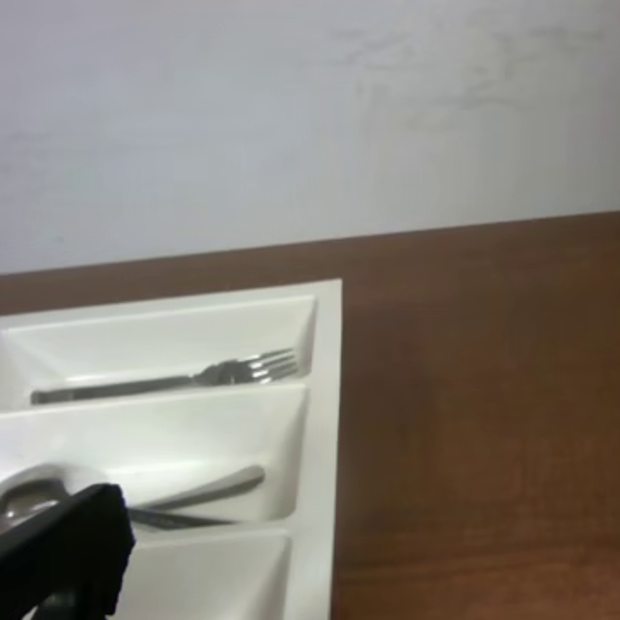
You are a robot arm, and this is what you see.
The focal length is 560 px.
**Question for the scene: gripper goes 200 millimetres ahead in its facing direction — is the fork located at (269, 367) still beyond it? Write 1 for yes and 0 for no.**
1

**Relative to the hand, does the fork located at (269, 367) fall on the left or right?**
left

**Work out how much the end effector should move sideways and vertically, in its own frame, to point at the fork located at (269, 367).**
left 92 millimetres, down 145 millimetres

